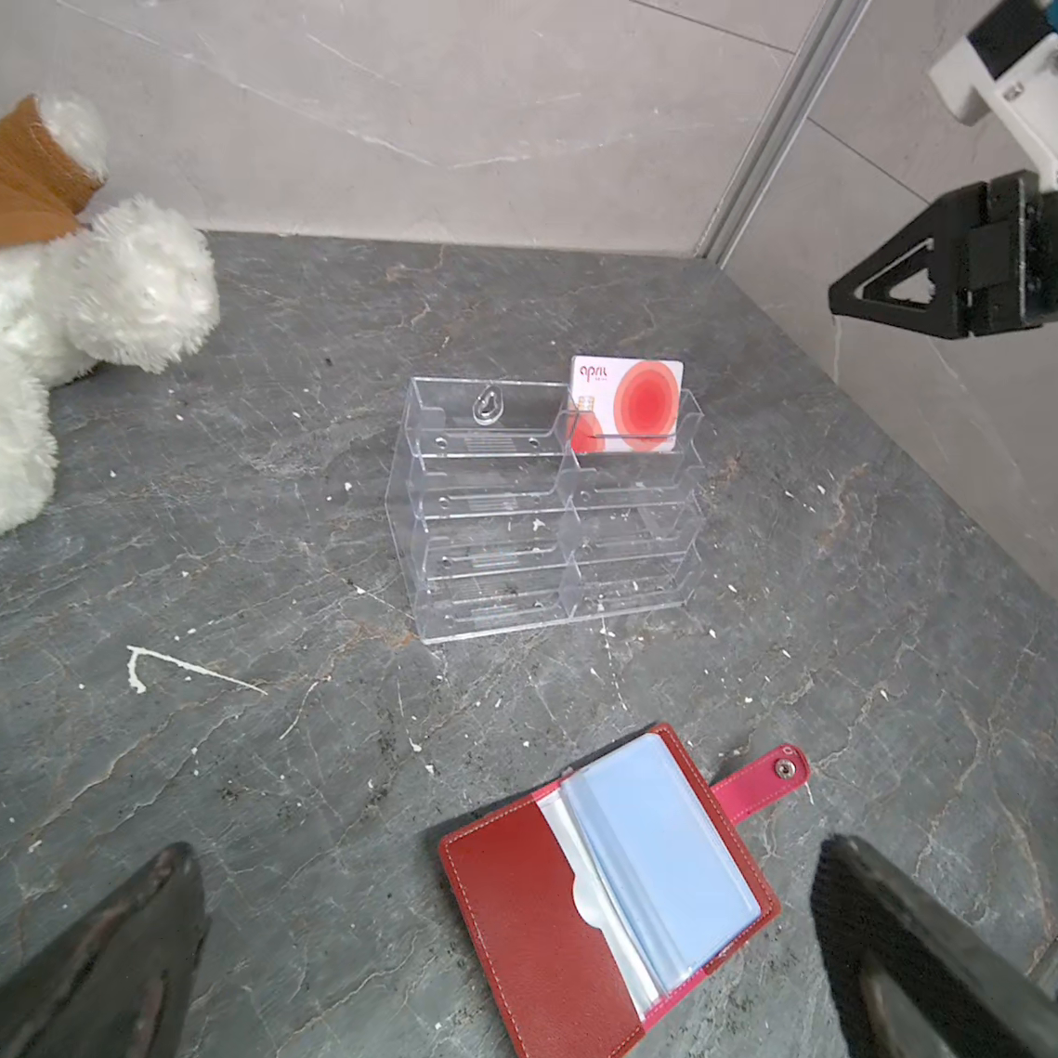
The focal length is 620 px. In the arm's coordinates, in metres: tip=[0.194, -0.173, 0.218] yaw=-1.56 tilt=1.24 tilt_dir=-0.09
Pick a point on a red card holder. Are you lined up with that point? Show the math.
Red card holder: pixel (563, 1000)
Going straight down, the gripper lands at: (355, 1055)
Offset right in the image ≈ 0.083 m
Offset up in the image ≈ 0.018 m
Image right, in the arm's axes = (cos(yaw), sin(yaw)) = (cos(-1.56), sin(-1.56)) = (0.011, -1.000)
Image up, in the arm's axes = (-sin(yaw), cos(yaw)) = (1.000, 0.011)
Move = offset right · image right + offset up · image up = 0.083 · (0.011, -1.000) + 0.018 · (1.000, 0.011) = (0.019, -0.083) m
Target = tip + move = (0.194, -0.173) + (0.019, -0.083) = (0.213, -0.256) m
Length of the move = √(0.019² + (-0.083)²) = 0.085 m
Lined up (within 0.02 m)? 0.085 ≥ 0.02, so no
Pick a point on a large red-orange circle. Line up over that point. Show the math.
Large red-orange circle: pixel (644, 408)
Going straight down, the gripper lands at: (355, 1055)
Offset right in the image ≈ 0.125 m
Offset up in the image ≈ 0.309 m
Image right, in the arm's axes = (cos(yaw), sin(yaw)) = (cos(-1.56), sin(-1.56)) = (0.011, -1.000)
Image up, in the arm's axes = (-sin(yaw), cos(yaw)) = (1.000, 0.011)
Move = offset right · image right + offset up · image up = 0.125 · (0.011, -1.000) + 0.309 · (1.000, 0.011) = (0.310, -0.122) m
Target = tip + move = (0.194, -0.173) + (0.310, -0.122) = (0.504, -0.295) m
Length of the move = √(0.310² + (-0.122)²) = 0.333 m
Lined up to begin with (within 0.02 m)? 0.333 ≥ 0.02, so no
